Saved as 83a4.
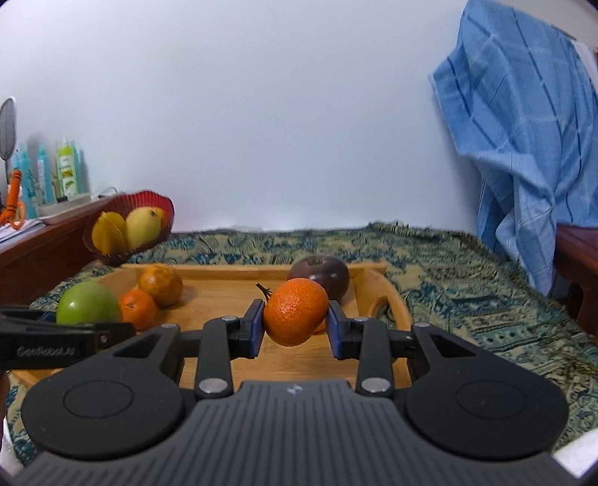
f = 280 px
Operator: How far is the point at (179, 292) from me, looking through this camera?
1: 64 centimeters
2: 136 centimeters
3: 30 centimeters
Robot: 3
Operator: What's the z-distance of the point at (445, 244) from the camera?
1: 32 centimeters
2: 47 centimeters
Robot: 2
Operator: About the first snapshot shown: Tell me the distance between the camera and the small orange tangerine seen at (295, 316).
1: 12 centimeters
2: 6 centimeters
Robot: 1
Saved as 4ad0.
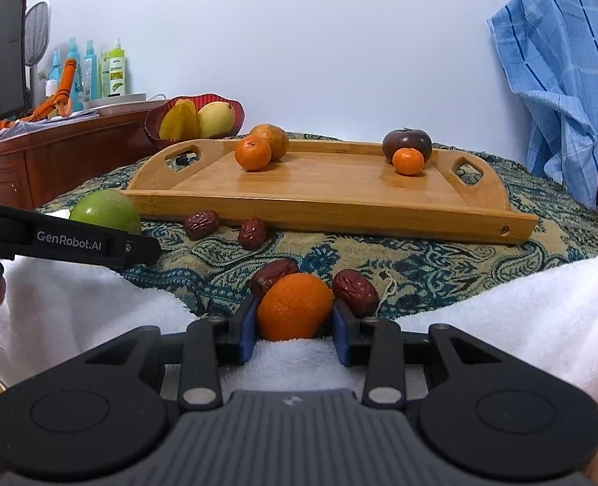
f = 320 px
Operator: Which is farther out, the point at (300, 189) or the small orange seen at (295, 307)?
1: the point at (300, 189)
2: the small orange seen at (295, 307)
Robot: 1
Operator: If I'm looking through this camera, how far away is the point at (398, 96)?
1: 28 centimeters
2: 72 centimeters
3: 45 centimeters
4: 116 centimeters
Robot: 2
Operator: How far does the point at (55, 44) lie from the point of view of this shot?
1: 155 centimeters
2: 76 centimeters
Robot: 2
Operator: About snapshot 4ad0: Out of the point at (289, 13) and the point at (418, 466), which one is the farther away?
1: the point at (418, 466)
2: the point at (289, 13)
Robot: 2
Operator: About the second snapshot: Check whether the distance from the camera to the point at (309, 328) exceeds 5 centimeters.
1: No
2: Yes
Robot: 2
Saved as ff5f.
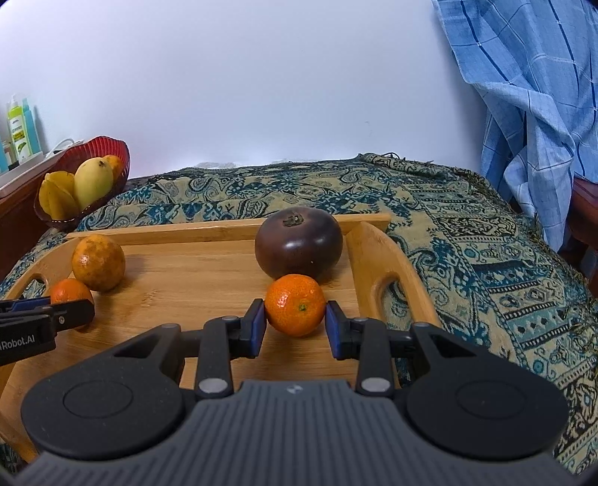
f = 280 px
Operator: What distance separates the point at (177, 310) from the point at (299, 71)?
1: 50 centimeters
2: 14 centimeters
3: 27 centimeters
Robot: 1
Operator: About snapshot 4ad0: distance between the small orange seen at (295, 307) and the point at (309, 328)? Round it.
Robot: 1 centimeter.
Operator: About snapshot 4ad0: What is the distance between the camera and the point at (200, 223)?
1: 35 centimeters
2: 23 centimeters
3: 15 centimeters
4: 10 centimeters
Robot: 2
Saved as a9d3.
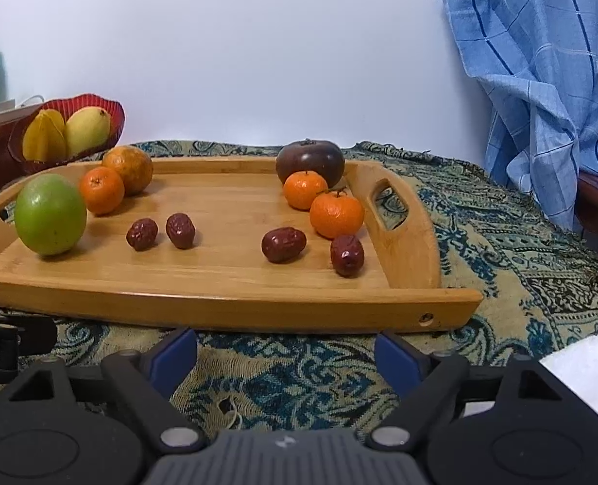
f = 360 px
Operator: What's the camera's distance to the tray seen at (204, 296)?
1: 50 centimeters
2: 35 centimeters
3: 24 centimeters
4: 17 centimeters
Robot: 4
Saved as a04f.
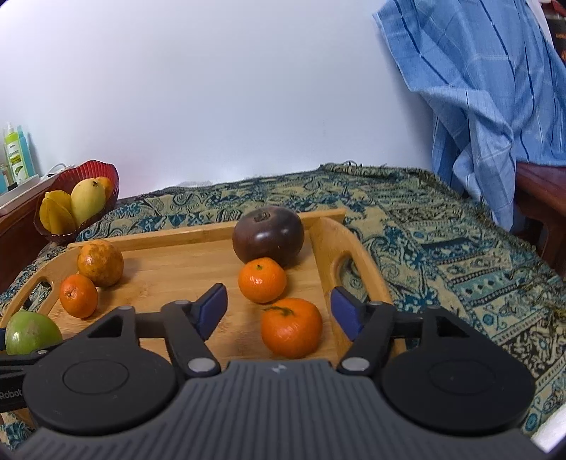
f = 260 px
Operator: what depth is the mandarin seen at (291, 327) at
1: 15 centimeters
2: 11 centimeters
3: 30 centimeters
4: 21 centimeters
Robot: 1
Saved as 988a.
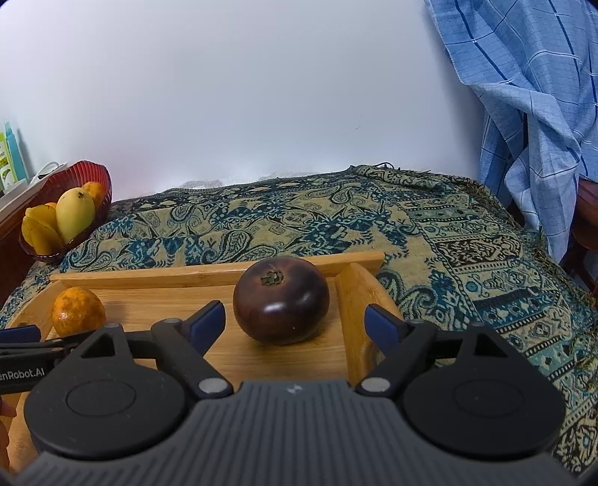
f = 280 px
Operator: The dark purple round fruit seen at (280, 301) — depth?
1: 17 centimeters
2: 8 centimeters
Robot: 1
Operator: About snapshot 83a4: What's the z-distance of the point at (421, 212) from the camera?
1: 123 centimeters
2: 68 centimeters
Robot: 2
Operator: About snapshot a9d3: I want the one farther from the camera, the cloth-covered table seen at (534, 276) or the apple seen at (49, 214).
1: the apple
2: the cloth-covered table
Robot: 2
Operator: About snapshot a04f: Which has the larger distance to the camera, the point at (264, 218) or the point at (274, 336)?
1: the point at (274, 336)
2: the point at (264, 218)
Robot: 2
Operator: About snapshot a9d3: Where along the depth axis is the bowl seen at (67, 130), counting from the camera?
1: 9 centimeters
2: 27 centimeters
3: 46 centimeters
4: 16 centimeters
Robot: 3
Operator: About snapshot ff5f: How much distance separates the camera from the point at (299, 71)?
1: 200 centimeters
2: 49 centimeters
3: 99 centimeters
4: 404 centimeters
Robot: 2
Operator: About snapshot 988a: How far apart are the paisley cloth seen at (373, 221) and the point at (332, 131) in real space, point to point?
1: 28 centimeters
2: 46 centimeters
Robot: 1
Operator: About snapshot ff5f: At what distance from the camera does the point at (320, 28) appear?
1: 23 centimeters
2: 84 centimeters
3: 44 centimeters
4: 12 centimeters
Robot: 3
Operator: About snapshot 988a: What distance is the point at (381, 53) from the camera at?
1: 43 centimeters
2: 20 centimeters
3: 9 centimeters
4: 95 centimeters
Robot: 1
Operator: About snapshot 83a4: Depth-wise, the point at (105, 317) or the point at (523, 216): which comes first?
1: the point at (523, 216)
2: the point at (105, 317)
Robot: 2
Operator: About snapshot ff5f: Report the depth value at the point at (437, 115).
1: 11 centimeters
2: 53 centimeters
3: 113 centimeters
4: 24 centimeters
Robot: 2
